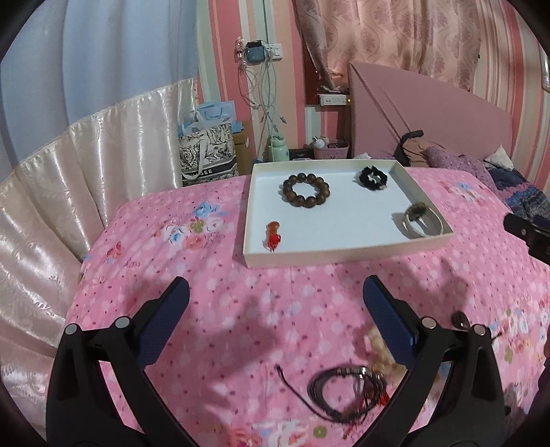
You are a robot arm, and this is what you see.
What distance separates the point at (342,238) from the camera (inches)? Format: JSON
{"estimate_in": 12.2}
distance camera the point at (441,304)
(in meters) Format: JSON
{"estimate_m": 0.201}
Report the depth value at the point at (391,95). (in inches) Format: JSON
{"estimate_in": 34.8}
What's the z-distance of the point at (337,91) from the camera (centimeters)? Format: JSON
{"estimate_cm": 97.2}
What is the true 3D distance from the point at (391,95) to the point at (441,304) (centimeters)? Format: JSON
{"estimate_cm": 112.3}
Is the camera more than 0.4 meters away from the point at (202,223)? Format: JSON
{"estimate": false}
